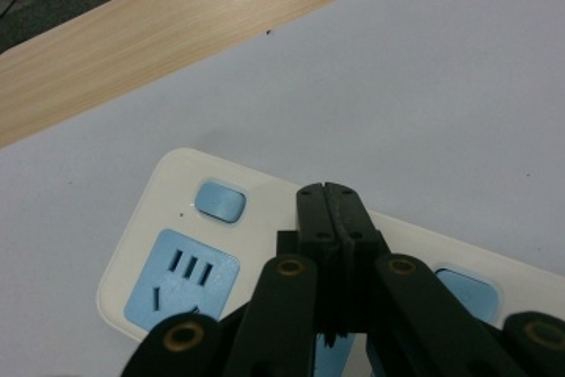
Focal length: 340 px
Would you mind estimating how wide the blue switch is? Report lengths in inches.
around 0.5 inches
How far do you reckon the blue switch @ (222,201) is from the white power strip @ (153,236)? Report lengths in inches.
around 1.1 inches
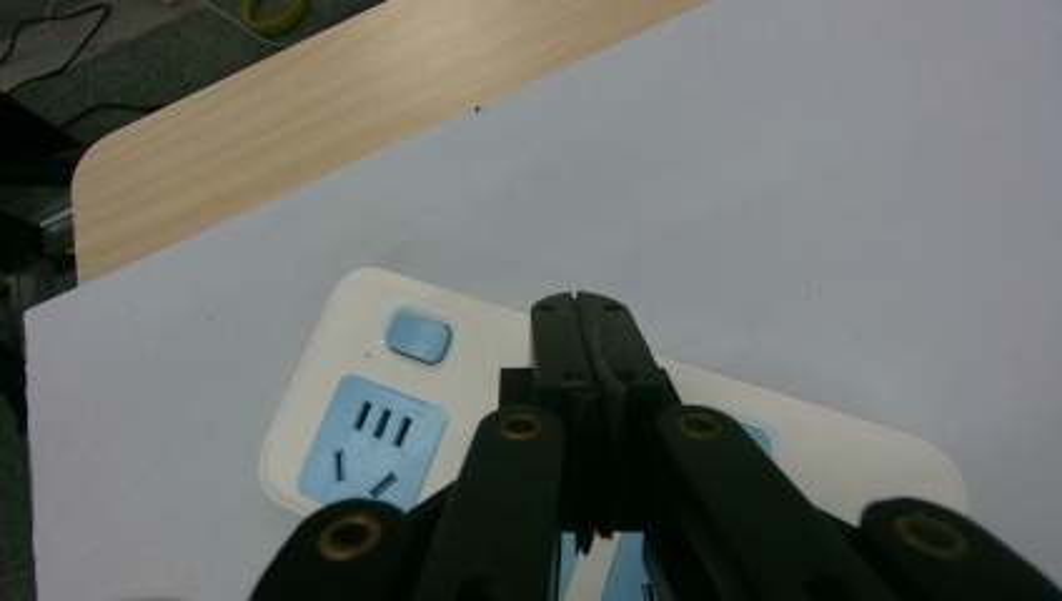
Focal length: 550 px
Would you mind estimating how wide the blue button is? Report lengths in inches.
around 0.5 inches
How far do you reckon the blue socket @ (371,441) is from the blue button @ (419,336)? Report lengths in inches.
around 1.2 inches
